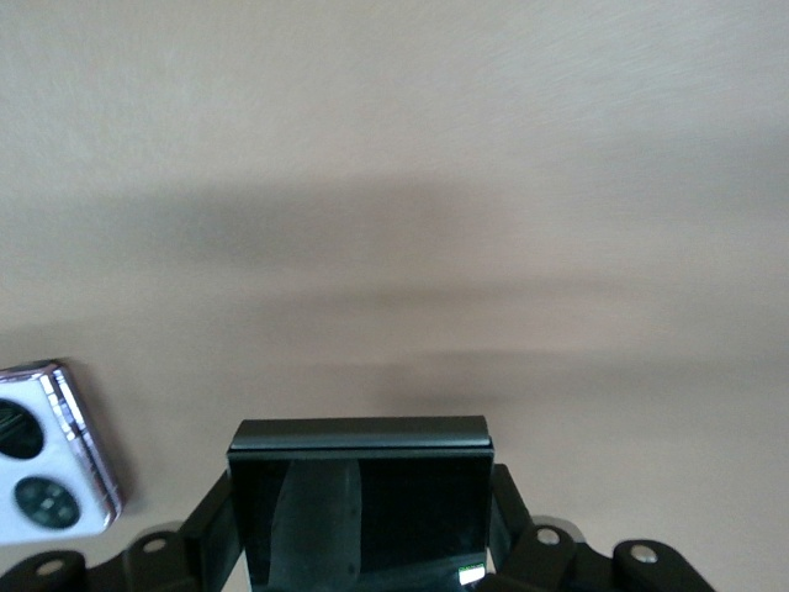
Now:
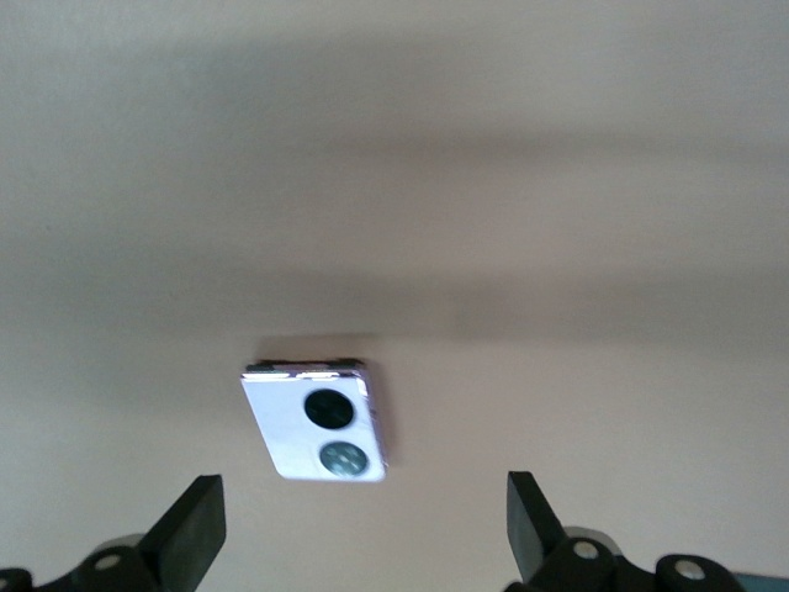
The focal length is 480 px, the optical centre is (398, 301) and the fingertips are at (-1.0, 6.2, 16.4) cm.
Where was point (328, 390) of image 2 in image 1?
[3, 402]
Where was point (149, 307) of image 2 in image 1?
out of view
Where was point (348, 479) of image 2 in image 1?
[56, 535]
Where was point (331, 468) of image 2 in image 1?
[32, 520]
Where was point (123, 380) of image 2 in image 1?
out of view
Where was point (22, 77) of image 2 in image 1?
out of view
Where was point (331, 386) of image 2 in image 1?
[3, 395]
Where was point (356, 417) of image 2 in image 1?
[48, 437]
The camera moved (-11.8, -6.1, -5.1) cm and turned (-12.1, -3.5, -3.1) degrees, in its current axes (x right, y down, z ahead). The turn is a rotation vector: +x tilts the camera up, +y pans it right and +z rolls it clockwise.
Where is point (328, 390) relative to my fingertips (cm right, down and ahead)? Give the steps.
In image 1: (3, 402)
Lens distortion: small
With the camera's turn undone = (3, 402) rotated by (12.1, 3.5, 3.1) degrees = (54, 278)
Shift in x = 54 - 328 = -274 px
Pixels from centre = 54 - 398 = -344 px
Depth = (focal length · move right - pixels from centre · move ahead) / shift = (480 · (-11.8) - (-344) · (-5.1)) / (-274) = (-5664 - 1754.4) / (-274) = -7418.4 / (-274) = 27.1 cm
Right of the camera = (x - centre x) · depth / focal length = (328 - 398) · 27.1 / 480 = -4.0 cm
Down from the camera = (y - centre y) · depth / focal length = (390 - 301) · 27.1 / 480 = 5.0 cm
Offset = (right, down, depth) - fingertips = (-4.0, 5.0, 27.1) - (-1.0, 6.2, 16.4) = (-3.0, -1.2, 10.7) cm
Between the fingers? no
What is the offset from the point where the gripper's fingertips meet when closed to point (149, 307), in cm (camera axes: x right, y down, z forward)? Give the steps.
In image 1: out of view, so can't triangulate
Estimated depth ≈ 27.7 cm
Right of the camera = (x - centre x) · depth / focal length = (149 - 398) · 27.7 / 480 = -14.4 cm
Down from the camera = (y - centre y) · depth / focal length = (307 - 301) · 27.7 / 480 = 0.3 cm
Offset = (right, down, depth) - fingertips = (-14.4, 0.3, 27.7) - (-1.0, 6.2, 16.4) = (-13.4, -5.9, 11.3) cm
Between the fingers? no
